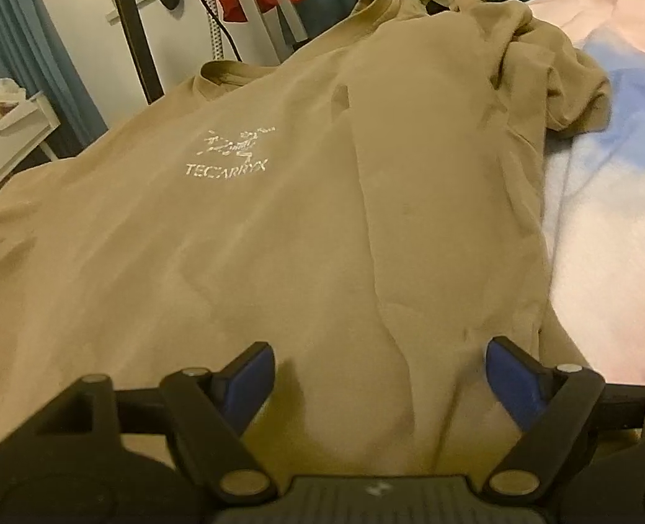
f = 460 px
camera depth of the tan T-shirt at pixel (262, 229) - 22 centimetres
point (51, 57) depth (from camera) - 143 centimetres
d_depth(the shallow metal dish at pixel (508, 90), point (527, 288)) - shallow metal dish not visible
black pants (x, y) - not in this picture
point (360, 199)/point (353, 418) closer to camera - point (353, 418)
